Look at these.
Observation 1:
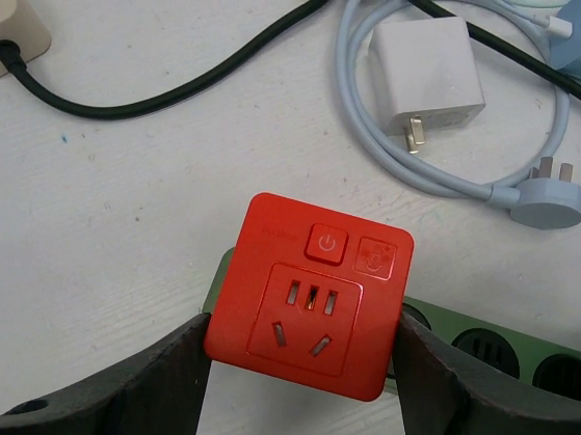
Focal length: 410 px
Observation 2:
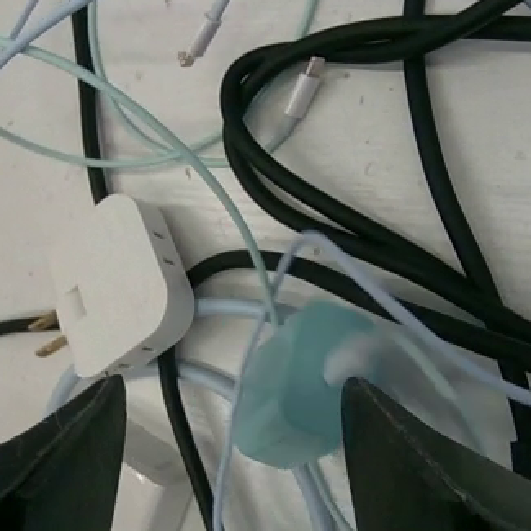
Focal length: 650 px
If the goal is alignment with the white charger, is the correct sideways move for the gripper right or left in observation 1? right
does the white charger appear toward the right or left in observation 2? left
